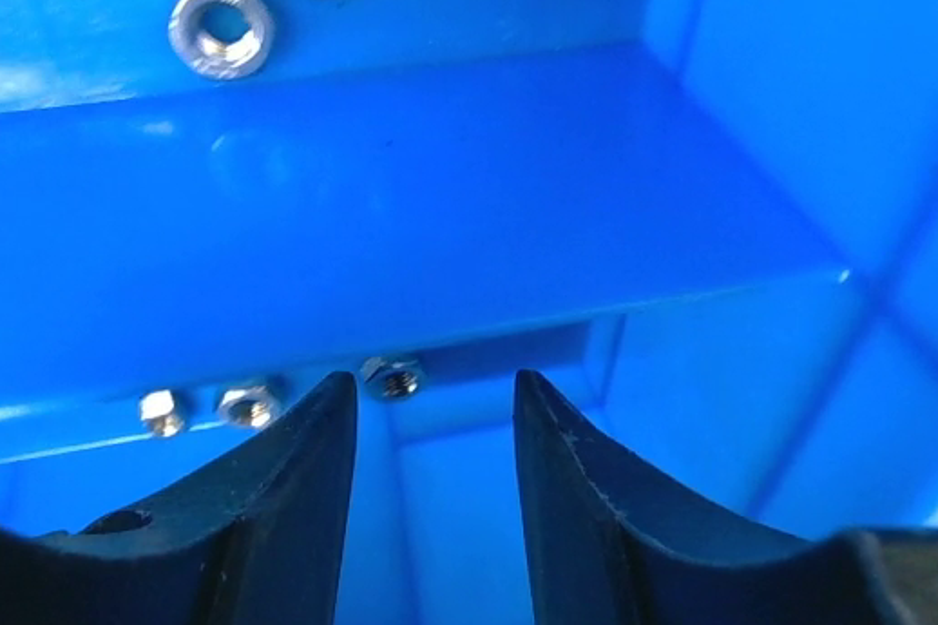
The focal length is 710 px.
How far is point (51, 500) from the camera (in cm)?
15.9
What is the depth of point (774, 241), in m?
0.087
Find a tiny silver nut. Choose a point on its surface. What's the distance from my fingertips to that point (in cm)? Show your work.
Where the fingertips would meet: at (432, 386), depth ≈ 14.9 cm
Tiny silver nut: at (216, 58), depth ≈ 10.7 cm
Ahead = object depth − fingertip depth = 10.7 − 14.9 = -4.2 cm
Right of the fingertips ≈ -3.2 cm
Down from the fingertips ≈ -5.5 cm
Straight-line distance = √(ahead² + right² + down²) = √((-4.2)² + (-3.2)² + (-5.5)²) = 7.6 cm
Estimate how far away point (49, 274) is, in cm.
9.0
